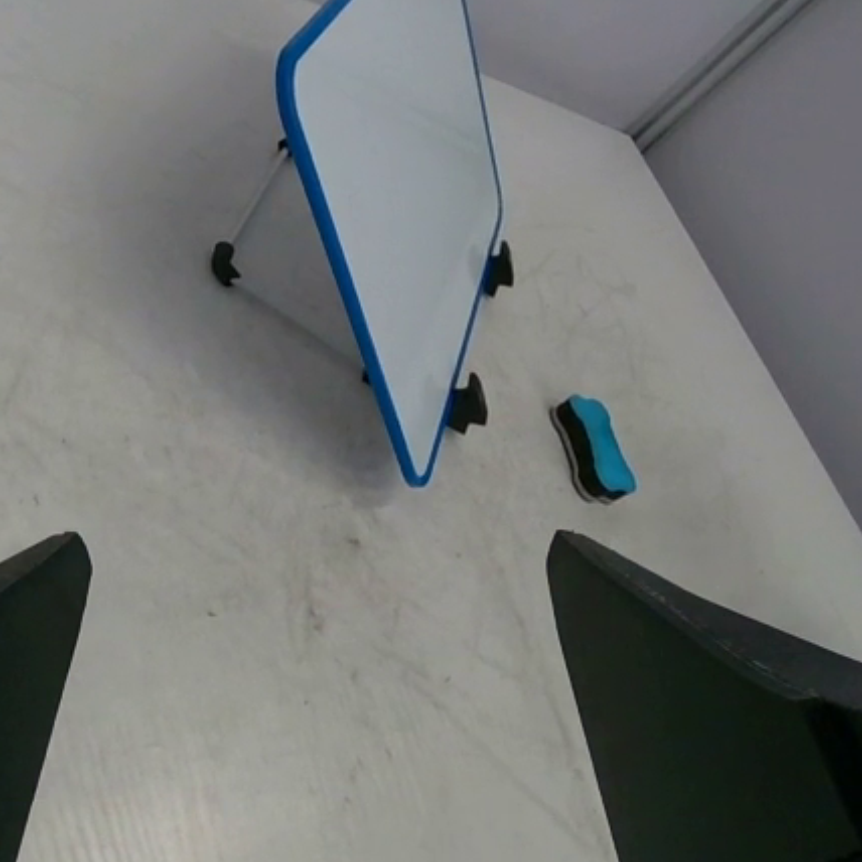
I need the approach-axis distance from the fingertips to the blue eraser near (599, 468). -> 23.1 centimeters
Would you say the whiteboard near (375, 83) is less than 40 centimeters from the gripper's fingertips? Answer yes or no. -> yes
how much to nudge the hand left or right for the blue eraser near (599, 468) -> right: 17.3 centimeters
